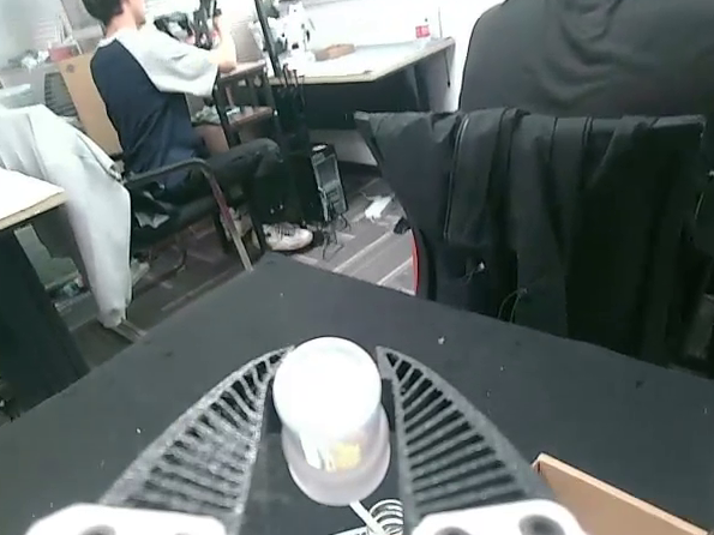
Euclidean the point at (508, 18)–the cardboard box seen at (612, 510) (centimeters): 55.4
direct distance the point at (100, 460)–the point at (240, 298) (centimeters): 25.0
distance from the point at (393, 5) to the point at (175, 156) (centimeters): 94.3
viewer distance to the cardboard box seen at (612, 510) (centimeters): 33.9
